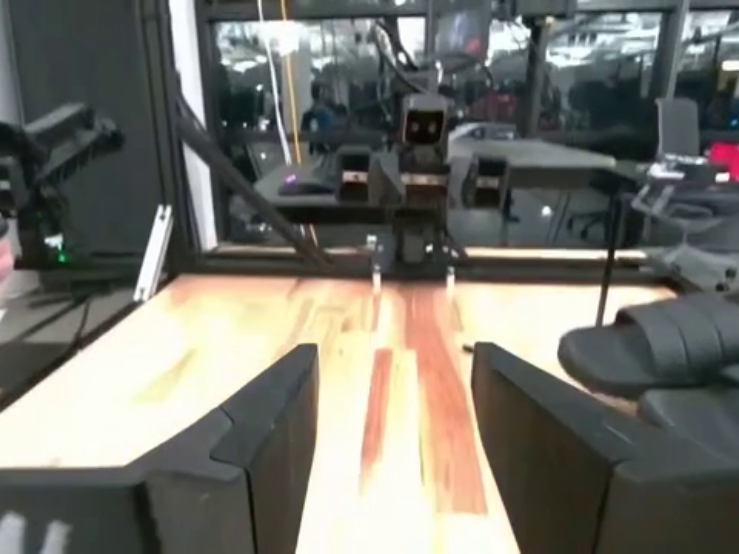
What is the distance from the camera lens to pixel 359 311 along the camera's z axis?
642 mm

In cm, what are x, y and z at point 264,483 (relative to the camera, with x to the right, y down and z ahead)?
(-1.3, 2.6, 6.2)

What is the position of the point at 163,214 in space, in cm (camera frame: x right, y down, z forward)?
(-30.9, -9.4, 74.1)

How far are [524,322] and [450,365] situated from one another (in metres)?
0.15

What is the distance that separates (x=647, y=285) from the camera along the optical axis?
0.73m

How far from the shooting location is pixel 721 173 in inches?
91.05

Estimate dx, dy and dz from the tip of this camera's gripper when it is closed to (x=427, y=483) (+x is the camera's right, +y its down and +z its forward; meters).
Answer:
(0.033, 0.127, 0.241)

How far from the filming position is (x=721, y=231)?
11.958 feet

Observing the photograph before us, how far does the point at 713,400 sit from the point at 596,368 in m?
0.07

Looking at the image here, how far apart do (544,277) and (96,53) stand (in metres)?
2.42

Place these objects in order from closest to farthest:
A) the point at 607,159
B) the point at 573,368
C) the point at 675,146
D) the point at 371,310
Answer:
1. the point at 573,368
2. the point at 371,310
3. the point at 607,159
4. the point at 675,146

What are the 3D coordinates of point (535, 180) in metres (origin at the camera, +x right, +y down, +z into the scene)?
(0.339, -0.198, 1.036)

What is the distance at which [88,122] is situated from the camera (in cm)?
92.4

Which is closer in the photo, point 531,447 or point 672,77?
point 531,447

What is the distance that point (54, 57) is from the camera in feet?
7.48

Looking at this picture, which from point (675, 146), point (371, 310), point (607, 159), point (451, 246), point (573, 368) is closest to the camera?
point (573, 368)

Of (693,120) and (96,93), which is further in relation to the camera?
(693,120)

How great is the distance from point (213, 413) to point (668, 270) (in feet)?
2.67

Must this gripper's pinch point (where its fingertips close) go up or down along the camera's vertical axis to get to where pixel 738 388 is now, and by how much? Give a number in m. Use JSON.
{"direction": "down", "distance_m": 0.052}

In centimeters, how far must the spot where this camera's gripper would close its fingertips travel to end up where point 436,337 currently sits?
47.3

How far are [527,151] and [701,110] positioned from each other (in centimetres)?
334.4

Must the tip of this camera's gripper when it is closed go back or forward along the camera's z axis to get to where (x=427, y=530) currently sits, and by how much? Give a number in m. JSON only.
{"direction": "forward", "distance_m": 0.204}

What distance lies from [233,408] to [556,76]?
4.26 meters

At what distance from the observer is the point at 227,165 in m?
0.73

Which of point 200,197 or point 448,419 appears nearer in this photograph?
point 448,419

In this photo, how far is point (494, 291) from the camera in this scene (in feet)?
2.35

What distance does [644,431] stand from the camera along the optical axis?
6.9 centimetres
